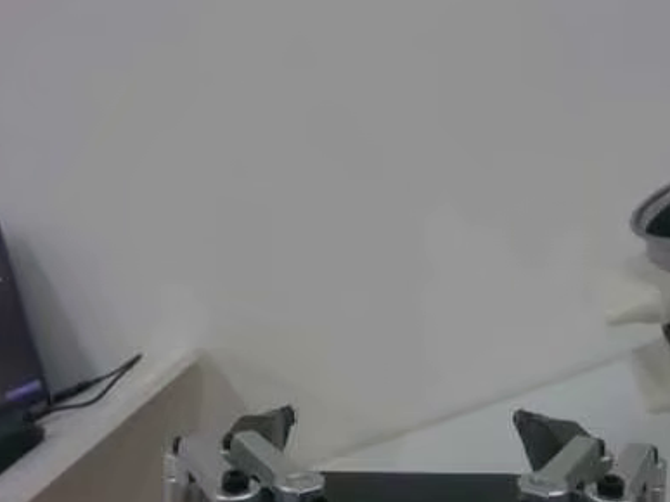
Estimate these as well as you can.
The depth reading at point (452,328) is 680 mm.
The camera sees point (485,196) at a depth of 649 mm.
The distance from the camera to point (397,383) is 705 mm.
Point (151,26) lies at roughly 703 mm from the camera.
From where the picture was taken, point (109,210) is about 752 mm away.
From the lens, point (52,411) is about 673 mm away.
